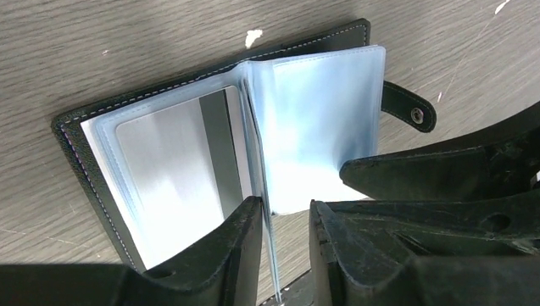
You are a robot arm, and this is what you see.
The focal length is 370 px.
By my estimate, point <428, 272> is 1.3 inches from the camera.
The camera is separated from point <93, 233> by 6.6 inches.
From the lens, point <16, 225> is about 5.8 inches away.
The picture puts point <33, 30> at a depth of 4.8 inches.
